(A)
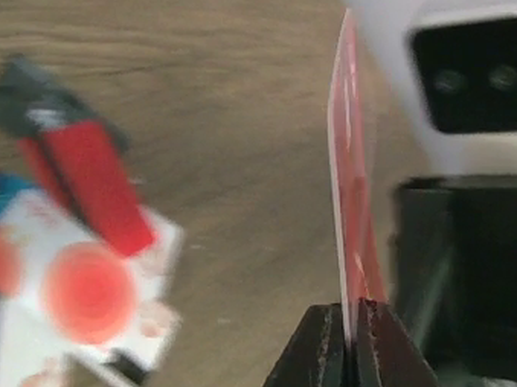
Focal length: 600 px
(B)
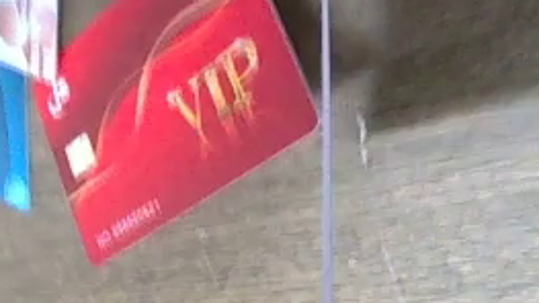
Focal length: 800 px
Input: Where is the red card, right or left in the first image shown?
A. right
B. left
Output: B. left
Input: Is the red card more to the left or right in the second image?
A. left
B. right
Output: A. left
